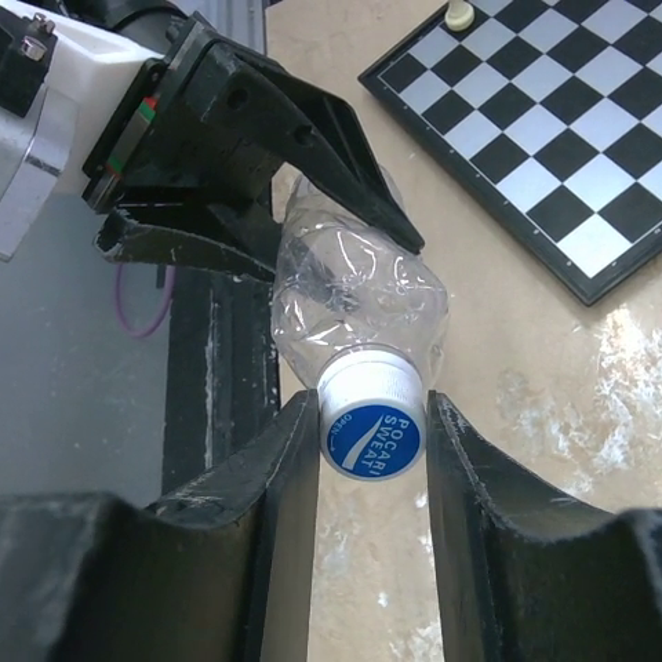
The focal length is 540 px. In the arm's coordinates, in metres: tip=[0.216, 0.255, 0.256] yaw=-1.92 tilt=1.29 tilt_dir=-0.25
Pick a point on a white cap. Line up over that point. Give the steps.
White cap: at (371, 392)
Where the gripper would land: (375, 404)
Offset right in the picture ≈ 0.002 m
Offset up in the picture ≈ 0.000 m
Picture right, in the arm's axes = (cos(yaw), sin(yaw)) = (cos(-1.92), sin(-1.92)) = (-0.342, -0.940)
Picture up, in the arm's axes = (-sin(yaw), cos(yaw)) = (0.940, -0.342)
Move = offset right * picture right + offset up * picture up = 0.002 * (-0.342, -0.940) + 0.000 * (0.940, -0.342) = (-0.001, -0.002) m
Goal = tip + move = (0.216, 0.255) + (-0.001, -0.002) = (0.215, 0.253) m
Length of the move = sqrt((-0.001)^2 + (-0.002)^2) = 0.002 m
Lined up before moving (within 0.02 m)? 0.002 < 0.02, so yes
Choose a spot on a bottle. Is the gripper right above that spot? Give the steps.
Bottle: at (359, 304)
Where the gripper would land: (375, 404)
Offset right in the picture ≈ -0.012 m
Offset up in the picture ≈ 0.040 m
Picture right, in the arm's axes = (cos(yaw), sin(yaw)) = (cos(-1.92), sin(-1.92)) = (-0.342, -0.940)
Picture up, in the arm's axes = (-sin(yaw), cos(yaw)) = (0.940, -0.342)
Move = offset right * picture right + offset up * picture up = -0.012 * (-0.342, -0.940) + 0.040 * (0.940, -0.342) = (0.042, -0.002) m
Goal = tip + move = (0.216, 0.255) + (0.042, -0.002) = (0.258, 0.253) m
Length of the move = sqrt(0.042^2 + (-0.002)^2) = 0.042 m
Lined up (within 0.02 m)? 0.042 >= 0.02, so no
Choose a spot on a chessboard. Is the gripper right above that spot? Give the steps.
Chessboard: at (595, 120)
Where the gripper would land: (375, 404)
Offset right in the picture ≈ 0.095 m
Offset up in the picture ≈ 0.266 m
Picture right, in the arm's axes = (cos(yaw), sin(yaw)) = (cos(-1.92), sin(-1.92)) = (-0.342, -0.940)
Picture up, in the arm's axes = (-sin(yaw), cos(yaw)) = (0.940, -0.342)
Move = offset right * picture right + offset up * picture up = 0.095 * (-0.342, -0.940) + 0.266 * (0.940, -0.342) = (0.218, -0.180) m
Goal = tip + move = (0.216, 0.255) + (0.218, -0.180) = (0.434, 0.075) m
Length of the move = sqrt(0.218^2 + (-0.180)^2) = 0.283 m
Lined up (within 0.02 m)? 0.283 >= 0.02, so no
